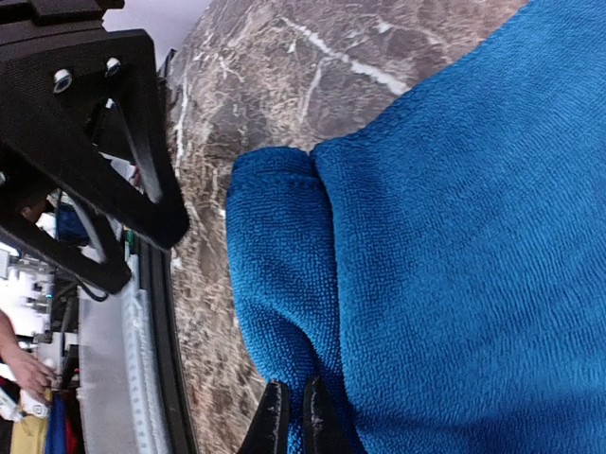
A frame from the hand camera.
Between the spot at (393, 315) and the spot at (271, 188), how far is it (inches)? It's about 2.2 in.
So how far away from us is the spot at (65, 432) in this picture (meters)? Looks like 0.616 m.
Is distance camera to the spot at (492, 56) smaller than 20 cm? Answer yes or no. Yes
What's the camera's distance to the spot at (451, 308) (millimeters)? I'd estimate 77 mm.
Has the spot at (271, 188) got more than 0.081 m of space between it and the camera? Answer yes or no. Yes
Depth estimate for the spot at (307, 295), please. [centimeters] Around 9.5 cm.
